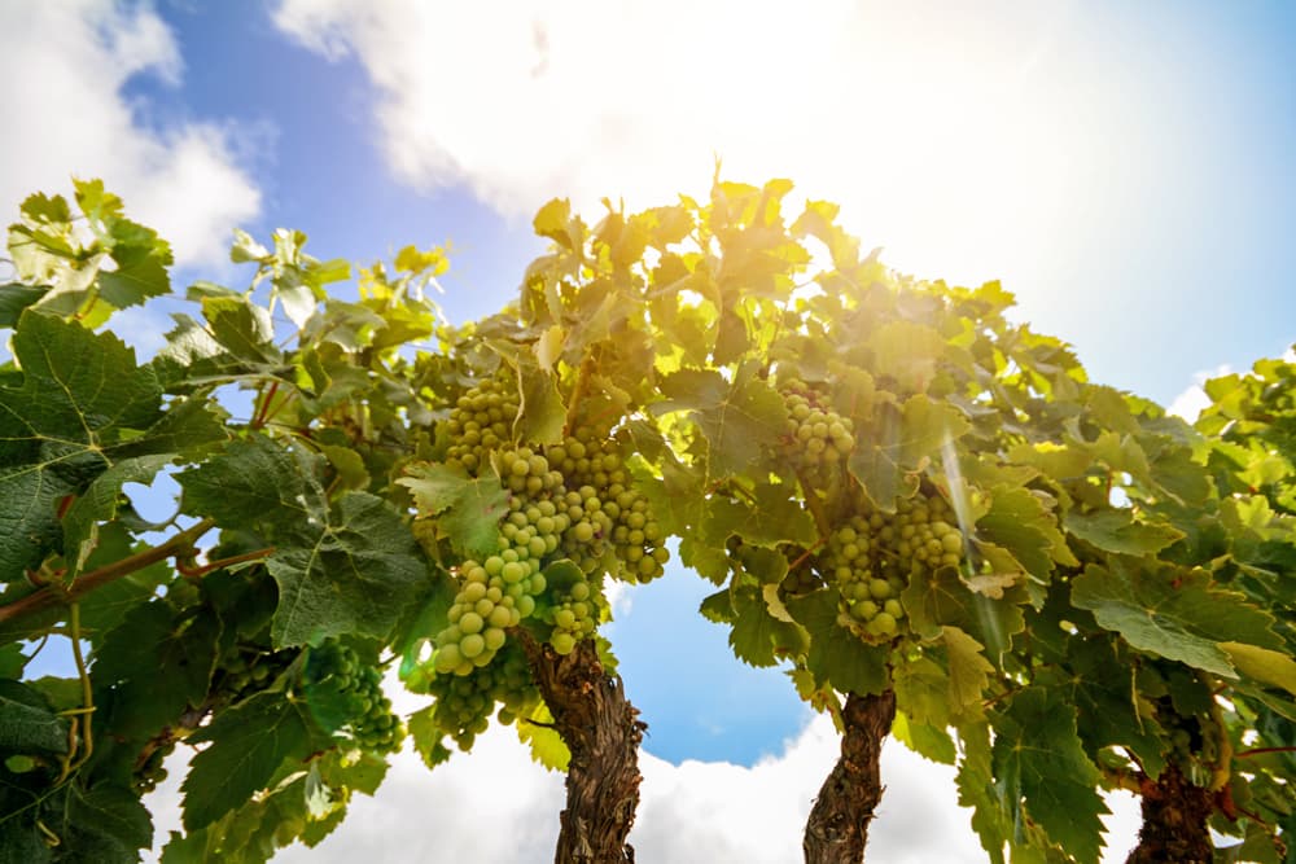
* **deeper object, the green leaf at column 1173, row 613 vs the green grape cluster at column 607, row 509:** green leaf
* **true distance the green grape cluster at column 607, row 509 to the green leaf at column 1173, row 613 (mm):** 399
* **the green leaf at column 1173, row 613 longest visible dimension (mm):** 146
